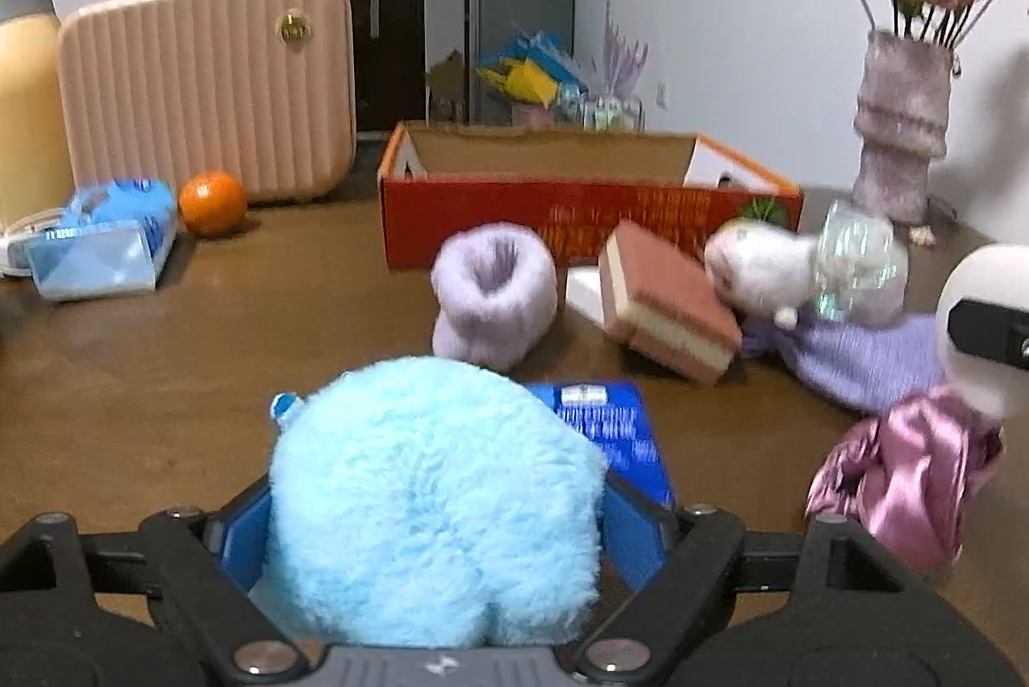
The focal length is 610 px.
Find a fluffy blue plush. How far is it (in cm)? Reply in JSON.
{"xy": [436, 506], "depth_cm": 12.2}
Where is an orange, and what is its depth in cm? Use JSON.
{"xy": [212, 200], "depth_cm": 49.4}
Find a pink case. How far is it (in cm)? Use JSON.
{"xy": [203, 69], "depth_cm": 50.0}
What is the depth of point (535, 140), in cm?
60.5
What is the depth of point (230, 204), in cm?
50.5
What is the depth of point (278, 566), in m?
0.117
